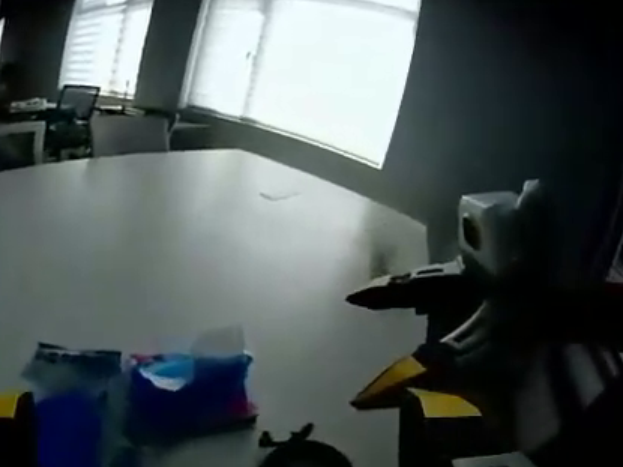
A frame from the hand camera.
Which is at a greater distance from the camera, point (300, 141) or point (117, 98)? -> Point (117, 98).
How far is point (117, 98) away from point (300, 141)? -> Close to 2.34 metres.
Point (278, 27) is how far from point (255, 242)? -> Somewhere around 2.25 metres.
